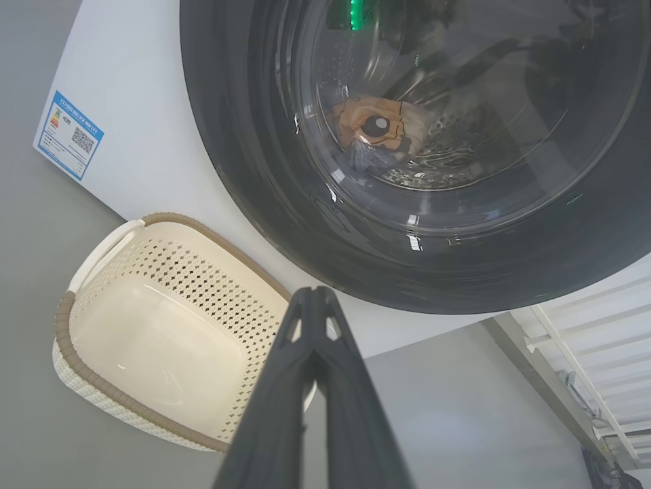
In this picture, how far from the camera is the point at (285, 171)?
0.327 metres.
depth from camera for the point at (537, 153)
0.320 metres.
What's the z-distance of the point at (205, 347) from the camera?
0.490 metres.
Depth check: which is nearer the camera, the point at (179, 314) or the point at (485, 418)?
The point at (179, 314).
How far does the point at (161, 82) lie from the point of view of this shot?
0.317 metres.
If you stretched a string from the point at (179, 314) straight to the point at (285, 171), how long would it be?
0.295 metres.
